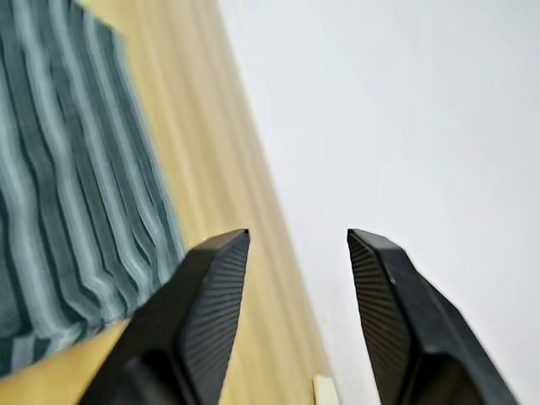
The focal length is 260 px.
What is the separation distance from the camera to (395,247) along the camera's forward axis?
0.07 m

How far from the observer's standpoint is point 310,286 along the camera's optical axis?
618 millimetres

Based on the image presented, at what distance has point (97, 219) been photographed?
7.53 inches

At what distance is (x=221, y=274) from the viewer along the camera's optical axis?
0.232 ft

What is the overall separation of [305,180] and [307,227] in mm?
114

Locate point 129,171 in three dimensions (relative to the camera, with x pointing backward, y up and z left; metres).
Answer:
(-0.233, 0.041, 0.131)

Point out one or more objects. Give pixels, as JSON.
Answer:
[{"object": "striped cloth", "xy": [58, 194]}]

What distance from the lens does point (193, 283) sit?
63mm

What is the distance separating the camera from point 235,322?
3.29 inches

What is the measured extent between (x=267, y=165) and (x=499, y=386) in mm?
599

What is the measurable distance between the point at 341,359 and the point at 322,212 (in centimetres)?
35.4

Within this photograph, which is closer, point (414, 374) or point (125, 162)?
point (414, 374)

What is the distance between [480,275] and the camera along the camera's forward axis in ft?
1.76

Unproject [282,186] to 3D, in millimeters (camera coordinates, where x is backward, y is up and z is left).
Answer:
(-619, 72, -22)

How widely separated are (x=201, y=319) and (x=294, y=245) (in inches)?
22.26

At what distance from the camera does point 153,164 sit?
0.864 feet

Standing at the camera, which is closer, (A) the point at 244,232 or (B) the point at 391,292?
(B) the point at 391,292

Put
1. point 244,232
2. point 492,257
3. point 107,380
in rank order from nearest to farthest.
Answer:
point 107,380 < point 244,232 < point 492,257
